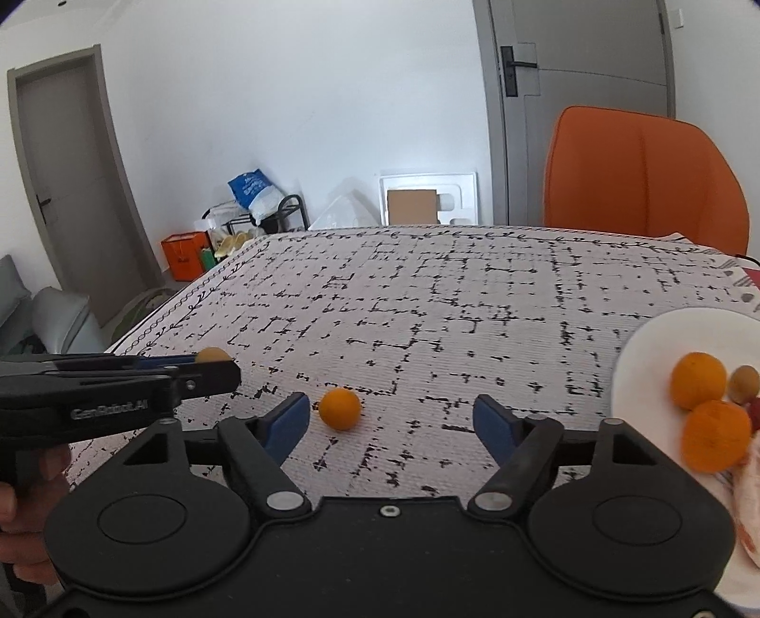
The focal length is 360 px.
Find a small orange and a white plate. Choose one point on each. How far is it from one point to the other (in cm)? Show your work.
Small orange: at (338, 406), depth ≈ 19.3 cm
White plate: at (660, 351), depth ≈ 16.7 cm
Difference across the image ≈ 19.4 cm
Depth difference = 19.3 - 16.7 = 2.6 cm
Distance = √(difference across the image² + depth difference²) = √(19.4² + 2.6²) = 19.6 cm
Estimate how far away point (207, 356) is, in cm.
18.3
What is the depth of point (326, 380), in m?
0.23
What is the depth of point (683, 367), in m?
0.15
